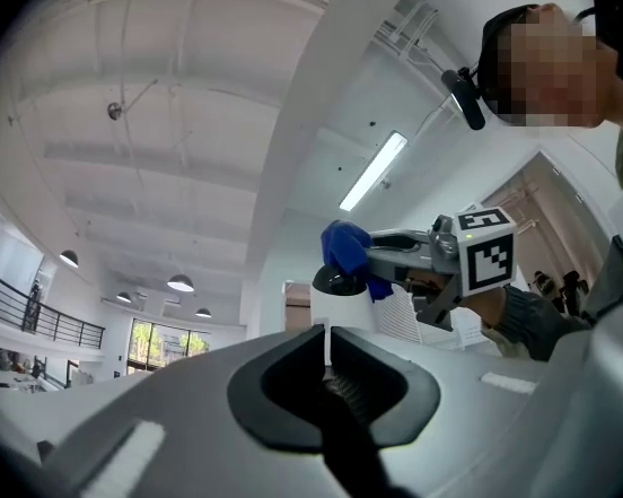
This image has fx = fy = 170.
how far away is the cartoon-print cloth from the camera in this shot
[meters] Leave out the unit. Not visible
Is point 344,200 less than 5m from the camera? Yes
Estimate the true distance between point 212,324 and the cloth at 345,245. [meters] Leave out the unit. 7.25
